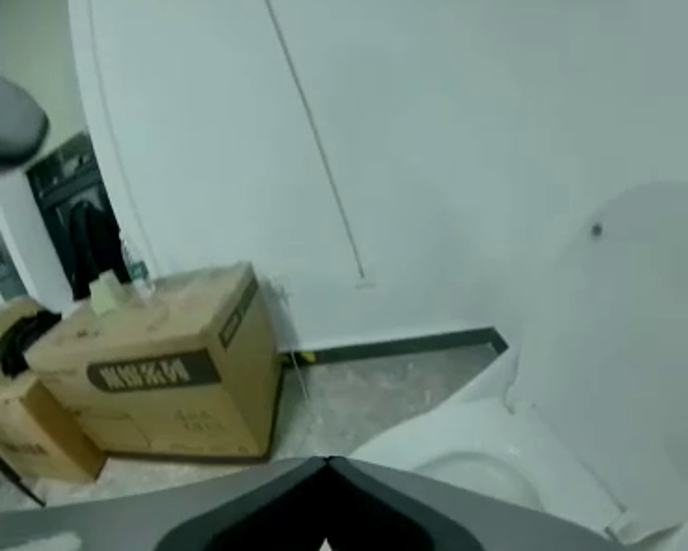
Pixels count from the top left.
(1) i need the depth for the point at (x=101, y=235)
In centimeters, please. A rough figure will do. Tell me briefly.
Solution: In camera coordinates, the point at (x=101, y=235) has a depth of 112 centimetres.
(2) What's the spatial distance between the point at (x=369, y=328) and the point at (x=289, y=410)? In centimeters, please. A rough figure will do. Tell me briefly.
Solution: Between the point at (x=369, y=328) and the point at (x=289, y=410), the distance is 47 centimetres.
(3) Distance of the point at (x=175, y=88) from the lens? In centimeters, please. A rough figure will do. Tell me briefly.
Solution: Along the camera's viewing axis, the point at (x=175, y=88) is 81 centimetres out.
